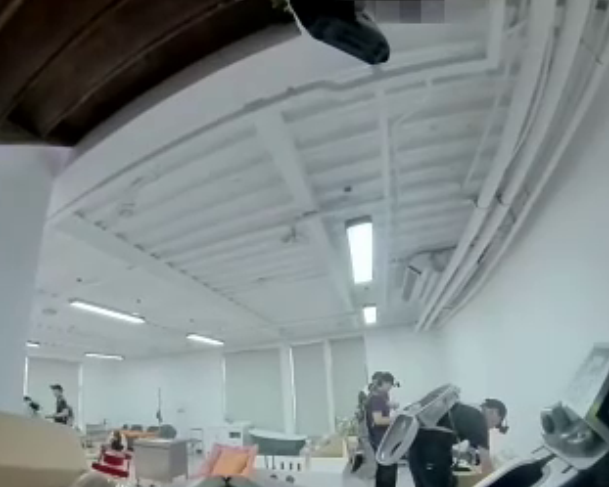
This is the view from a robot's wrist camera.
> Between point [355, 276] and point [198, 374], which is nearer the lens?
Point [355, 276].
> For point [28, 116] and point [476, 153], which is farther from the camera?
Point [476, 153].
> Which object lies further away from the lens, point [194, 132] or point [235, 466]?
Point [235, 466].
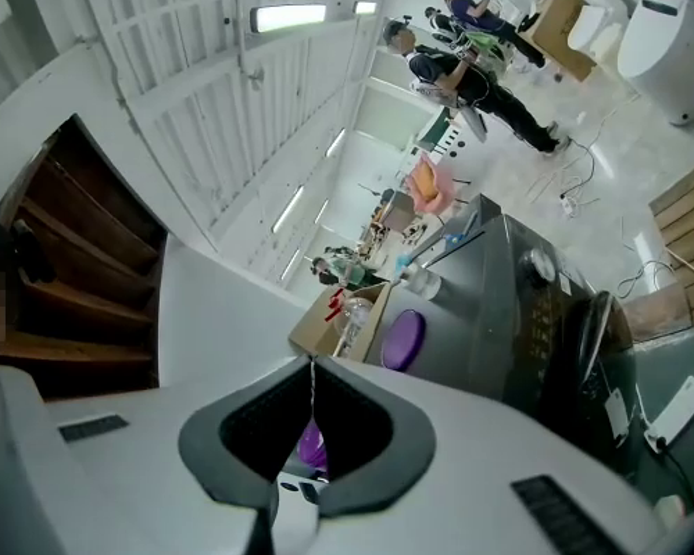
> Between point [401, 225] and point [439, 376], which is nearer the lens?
Point [439, 376].
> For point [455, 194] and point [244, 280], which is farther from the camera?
Point [455, 194].
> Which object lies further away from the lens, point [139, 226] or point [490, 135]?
Point [490, 135].
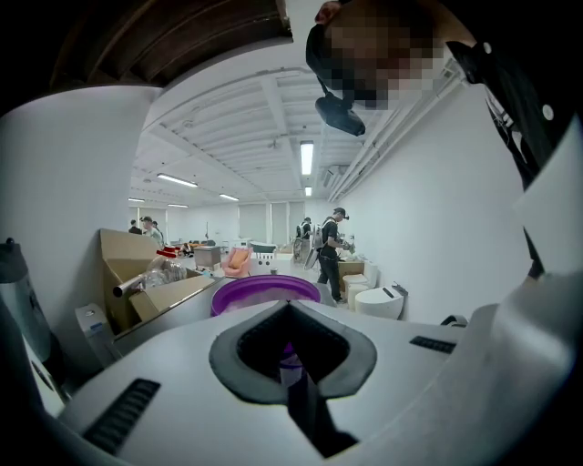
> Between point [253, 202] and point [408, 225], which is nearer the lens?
Point [408, 225].
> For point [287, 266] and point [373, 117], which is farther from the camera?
Point [287, 266].
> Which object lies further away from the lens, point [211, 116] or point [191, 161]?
Point [191, 161].
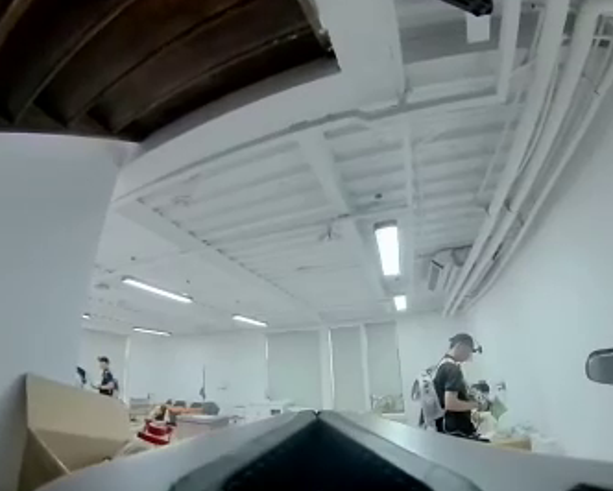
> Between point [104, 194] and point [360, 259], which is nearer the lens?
Point [104, 194].
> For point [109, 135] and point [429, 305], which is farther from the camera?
Point [429, 305].
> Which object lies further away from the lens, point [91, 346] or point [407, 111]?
Point [91, 346].
